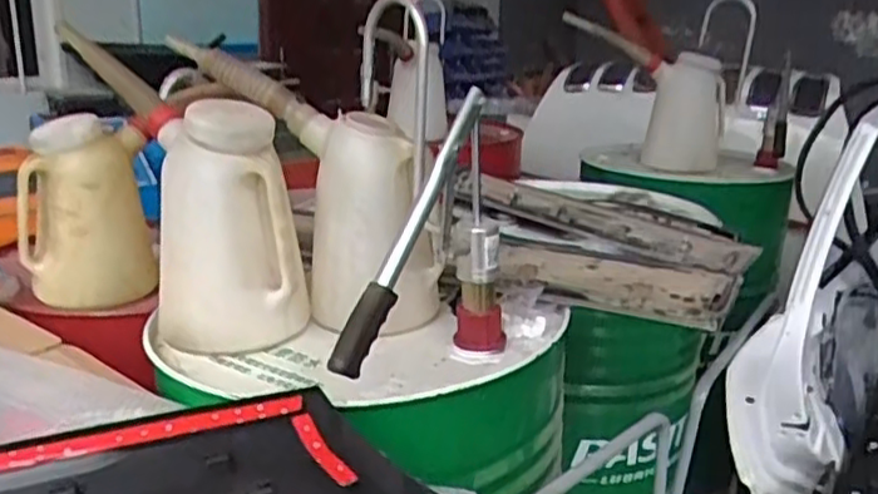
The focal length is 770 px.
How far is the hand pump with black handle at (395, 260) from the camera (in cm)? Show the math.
Edges: (485, 97), (338, 374)
Real span ≈ 34.1 cm
Span in the image = √((485 − 338)² + (374 − 97)²) = 314 px
Distance = focal length × real span / span in the image = 770 × 34.1 / 314 = 83.6 cm
